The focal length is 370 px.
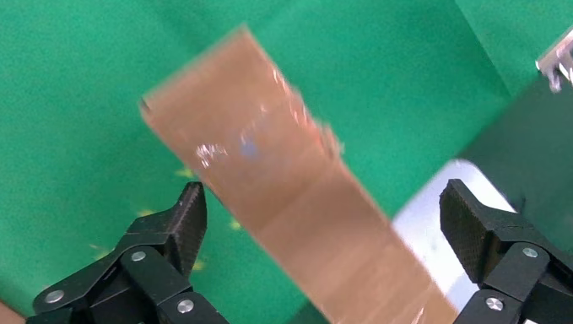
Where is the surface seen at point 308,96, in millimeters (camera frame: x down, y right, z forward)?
(-70, 24, 395)

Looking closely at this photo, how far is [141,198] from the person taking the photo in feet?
1.22

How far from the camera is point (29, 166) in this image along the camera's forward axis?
33.9 centimetres

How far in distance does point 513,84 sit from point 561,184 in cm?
20.3

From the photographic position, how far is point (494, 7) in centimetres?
43.1

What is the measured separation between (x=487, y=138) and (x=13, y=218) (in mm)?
545

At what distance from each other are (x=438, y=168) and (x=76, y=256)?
42.2cm

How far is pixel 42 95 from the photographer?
0.33 m

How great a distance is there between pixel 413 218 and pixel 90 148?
37.7cm

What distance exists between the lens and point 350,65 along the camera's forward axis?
1.315 ft

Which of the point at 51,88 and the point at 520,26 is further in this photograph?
the point at 520,26

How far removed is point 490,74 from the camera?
1.495ft

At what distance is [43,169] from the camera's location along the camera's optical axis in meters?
0.34

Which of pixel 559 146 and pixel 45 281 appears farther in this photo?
pixel 559 146

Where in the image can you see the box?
(278, 169)

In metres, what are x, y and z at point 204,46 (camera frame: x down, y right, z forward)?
(-0.111, -0.078, 0.360)

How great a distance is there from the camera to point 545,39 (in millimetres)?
455
